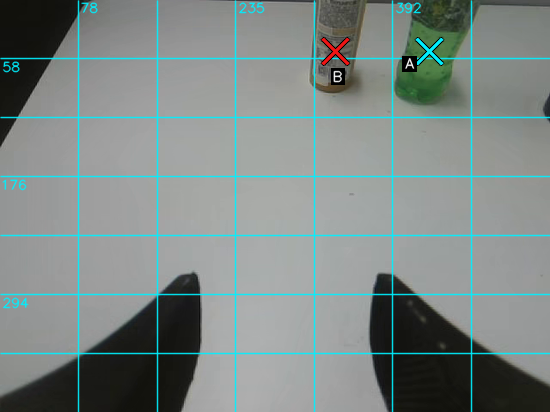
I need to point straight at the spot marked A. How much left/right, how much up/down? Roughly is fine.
right by 0.16 metres / up by 0.06 metres
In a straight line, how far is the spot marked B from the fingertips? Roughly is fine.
0.40 metres
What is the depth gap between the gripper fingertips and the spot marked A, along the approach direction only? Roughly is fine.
0.37 metres
